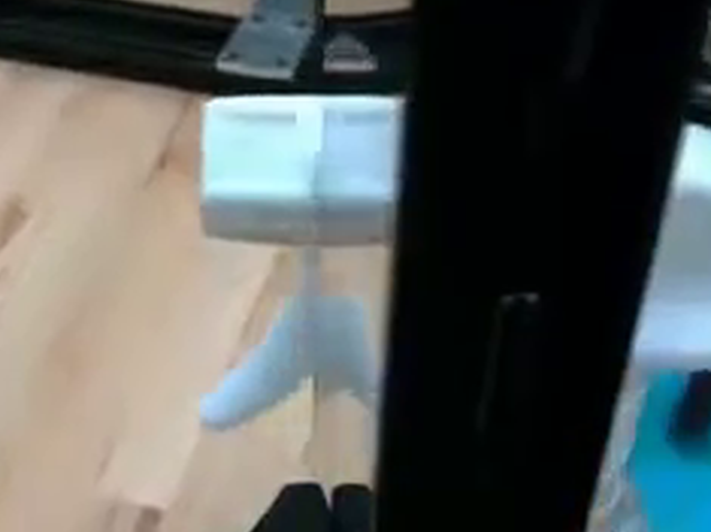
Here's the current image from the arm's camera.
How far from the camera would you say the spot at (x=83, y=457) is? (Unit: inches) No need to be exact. approx. 17 in
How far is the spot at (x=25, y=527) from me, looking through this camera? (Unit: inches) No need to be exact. approx. 16 in
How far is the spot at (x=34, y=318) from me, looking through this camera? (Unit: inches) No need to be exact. approx. 20 in
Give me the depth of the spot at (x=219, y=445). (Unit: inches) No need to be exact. approx. 17 in
